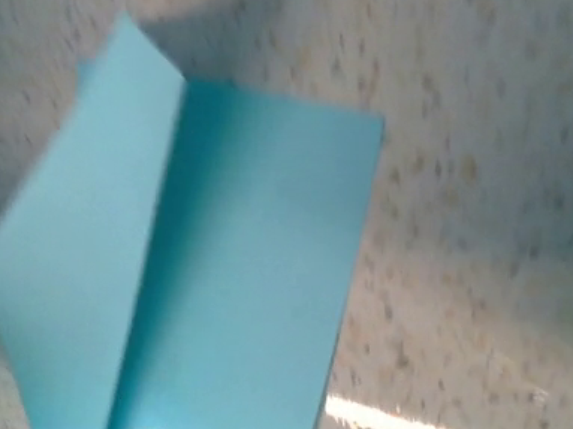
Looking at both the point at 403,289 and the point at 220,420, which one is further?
the point at 220,420

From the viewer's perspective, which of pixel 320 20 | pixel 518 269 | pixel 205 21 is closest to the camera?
pixel 518 269

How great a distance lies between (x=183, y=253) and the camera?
173 millimetres

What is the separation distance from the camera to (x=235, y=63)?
0.153 m

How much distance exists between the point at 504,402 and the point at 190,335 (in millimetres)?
92

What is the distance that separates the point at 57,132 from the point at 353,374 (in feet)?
0.437

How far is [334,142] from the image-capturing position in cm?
13.8

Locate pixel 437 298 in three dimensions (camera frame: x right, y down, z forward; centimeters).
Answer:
(3.3, 1.8, 12.7)

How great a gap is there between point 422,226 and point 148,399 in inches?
4.51

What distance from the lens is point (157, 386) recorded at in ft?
0.613

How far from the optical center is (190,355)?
17.6 centimetres

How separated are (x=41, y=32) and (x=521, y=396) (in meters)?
0.186

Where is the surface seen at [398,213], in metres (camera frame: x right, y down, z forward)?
(0.025, 0.000, 0.131)

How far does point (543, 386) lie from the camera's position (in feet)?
0.379

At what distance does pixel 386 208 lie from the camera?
0.434 feet

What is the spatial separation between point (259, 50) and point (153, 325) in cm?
9.1

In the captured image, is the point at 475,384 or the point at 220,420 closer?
the point at 475,384

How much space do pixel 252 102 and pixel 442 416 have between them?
0.088 meters

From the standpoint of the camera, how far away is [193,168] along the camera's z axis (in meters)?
0.166

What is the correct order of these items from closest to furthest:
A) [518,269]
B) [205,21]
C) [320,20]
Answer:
[518,269] → [320,20] → [205,21]

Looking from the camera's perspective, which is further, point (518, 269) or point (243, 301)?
point (243, 301)

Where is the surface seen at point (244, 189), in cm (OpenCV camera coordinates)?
(-1.1, -0.7, 15.6)

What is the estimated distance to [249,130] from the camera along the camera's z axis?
6.02 inches
